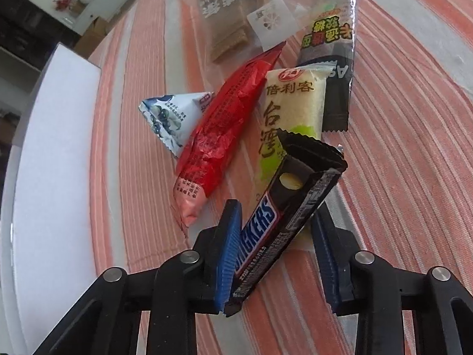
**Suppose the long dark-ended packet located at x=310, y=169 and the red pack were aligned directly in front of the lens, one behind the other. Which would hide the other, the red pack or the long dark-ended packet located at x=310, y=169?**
the long dark-ended packet

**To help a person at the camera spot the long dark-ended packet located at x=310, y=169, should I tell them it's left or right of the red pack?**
right

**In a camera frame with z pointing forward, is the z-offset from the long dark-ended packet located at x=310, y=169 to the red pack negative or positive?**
positive

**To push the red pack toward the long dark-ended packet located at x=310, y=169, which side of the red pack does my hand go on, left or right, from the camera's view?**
left

